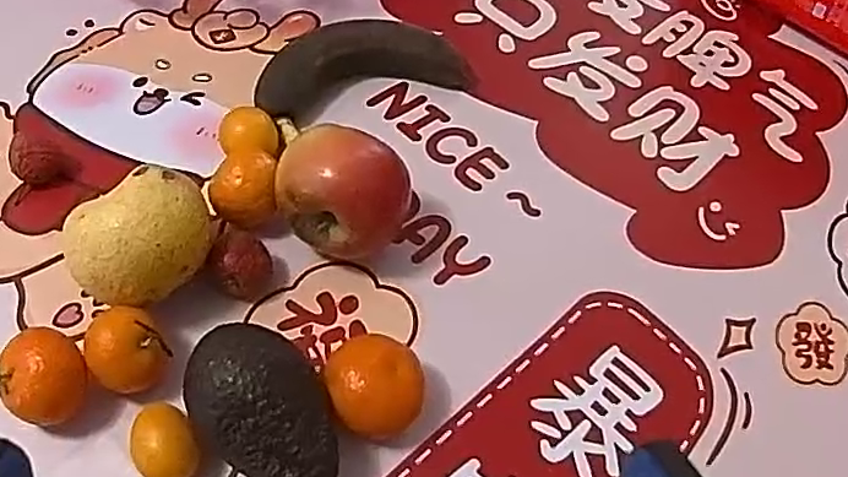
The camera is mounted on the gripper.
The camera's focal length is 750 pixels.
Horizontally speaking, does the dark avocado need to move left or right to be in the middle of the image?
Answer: right
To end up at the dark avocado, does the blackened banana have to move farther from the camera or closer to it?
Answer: closer
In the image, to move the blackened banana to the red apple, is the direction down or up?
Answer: down
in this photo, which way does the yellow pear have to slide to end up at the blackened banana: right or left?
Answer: right
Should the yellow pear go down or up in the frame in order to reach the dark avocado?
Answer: down
